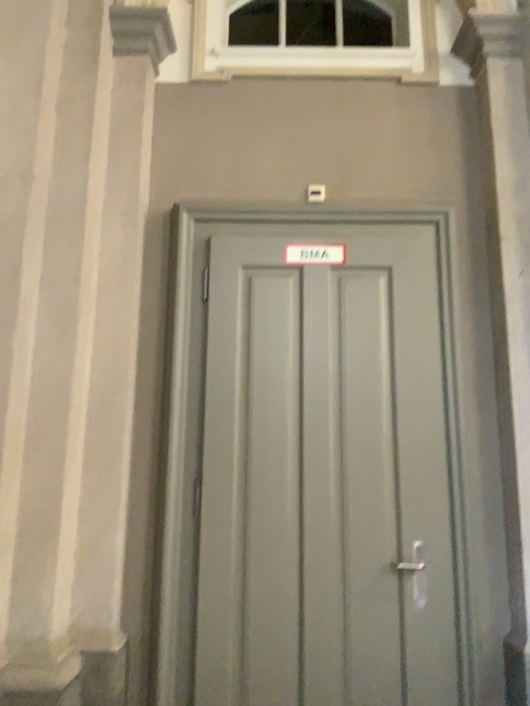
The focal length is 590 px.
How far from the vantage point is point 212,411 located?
8.89ft

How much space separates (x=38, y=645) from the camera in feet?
7.47

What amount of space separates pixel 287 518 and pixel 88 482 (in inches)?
34.8

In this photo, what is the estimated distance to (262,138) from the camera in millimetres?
3133

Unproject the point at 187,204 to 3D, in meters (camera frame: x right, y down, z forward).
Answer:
(-0.40, -0.75, 3.01)

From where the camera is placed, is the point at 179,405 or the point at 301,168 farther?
the point at 301,168

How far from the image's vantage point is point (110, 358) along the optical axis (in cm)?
276

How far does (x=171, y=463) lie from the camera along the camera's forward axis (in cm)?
269

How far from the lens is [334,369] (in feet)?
9.05

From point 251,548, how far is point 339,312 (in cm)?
115

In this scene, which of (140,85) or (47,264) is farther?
(140,85)

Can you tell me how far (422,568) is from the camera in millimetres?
2588

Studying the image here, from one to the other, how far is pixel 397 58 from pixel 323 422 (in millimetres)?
2026

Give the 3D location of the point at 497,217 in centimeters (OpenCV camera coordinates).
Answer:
(112, -65, 288)

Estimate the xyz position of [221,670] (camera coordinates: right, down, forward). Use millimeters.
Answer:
(-189, 1335, 2475)

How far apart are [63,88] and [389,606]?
274 cm

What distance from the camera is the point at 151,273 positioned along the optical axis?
9.66 feet

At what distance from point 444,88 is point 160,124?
155 cm

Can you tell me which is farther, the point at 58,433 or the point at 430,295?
the point at 430,295

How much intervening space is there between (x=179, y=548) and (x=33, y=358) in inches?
40.7

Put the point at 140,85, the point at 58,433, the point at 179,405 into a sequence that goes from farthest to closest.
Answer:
1. the point at 140,85
2. the point at 179,405
3. the point at 58,433

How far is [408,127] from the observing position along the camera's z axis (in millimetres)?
3156

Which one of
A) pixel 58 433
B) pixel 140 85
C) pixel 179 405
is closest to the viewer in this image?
pixel 58 433
